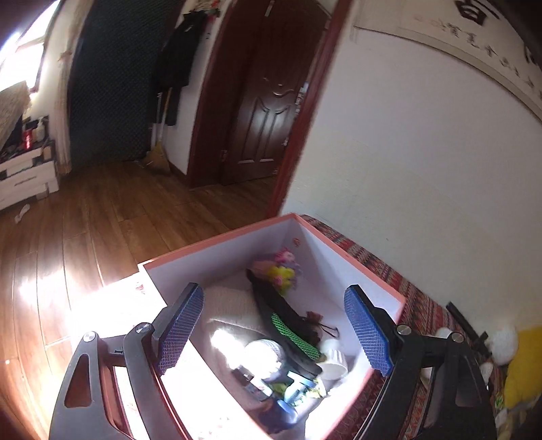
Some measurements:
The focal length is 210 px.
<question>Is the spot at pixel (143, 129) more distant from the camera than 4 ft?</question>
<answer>yes</answer>
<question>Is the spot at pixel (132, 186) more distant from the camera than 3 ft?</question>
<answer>yes</answer>
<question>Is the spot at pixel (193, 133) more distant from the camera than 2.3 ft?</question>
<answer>yes</answer>
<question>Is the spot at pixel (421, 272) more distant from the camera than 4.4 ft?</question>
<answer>no</answer>
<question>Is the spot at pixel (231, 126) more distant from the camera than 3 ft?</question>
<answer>yes</answer>
